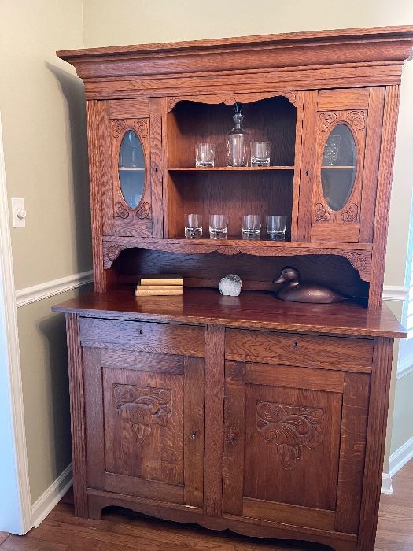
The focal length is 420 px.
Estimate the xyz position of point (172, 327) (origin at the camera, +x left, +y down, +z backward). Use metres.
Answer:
(0.13, 0.20, -1.63)

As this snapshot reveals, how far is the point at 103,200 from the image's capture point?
6.20 ft

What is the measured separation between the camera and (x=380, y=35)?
4.90ft

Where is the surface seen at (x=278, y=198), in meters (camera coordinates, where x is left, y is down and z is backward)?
(-0.34, -0.36, -1.99)

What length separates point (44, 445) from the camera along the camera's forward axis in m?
1.88

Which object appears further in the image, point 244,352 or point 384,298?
point 384,298

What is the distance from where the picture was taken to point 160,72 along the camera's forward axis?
1.74m

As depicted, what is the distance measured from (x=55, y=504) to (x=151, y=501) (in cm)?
50

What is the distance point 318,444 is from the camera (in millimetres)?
1583

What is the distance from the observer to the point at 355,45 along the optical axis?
5.06ft

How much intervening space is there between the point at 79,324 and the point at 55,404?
0.49 m

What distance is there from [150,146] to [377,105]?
912 mm

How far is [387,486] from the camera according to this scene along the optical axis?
6.78 ft

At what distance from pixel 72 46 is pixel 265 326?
1603 mm

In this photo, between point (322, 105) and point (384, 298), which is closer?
point (322, 105)

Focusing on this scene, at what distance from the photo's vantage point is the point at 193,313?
5.34ft

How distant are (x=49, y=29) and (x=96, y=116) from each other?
419 mm

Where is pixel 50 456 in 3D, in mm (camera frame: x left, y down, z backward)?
(705, 818, -1922)

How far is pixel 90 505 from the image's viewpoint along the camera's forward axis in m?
1.86

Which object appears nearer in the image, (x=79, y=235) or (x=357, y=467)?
(x=357, y=467)

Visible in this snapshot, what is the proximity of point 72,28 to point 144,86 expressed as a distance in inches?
23.1
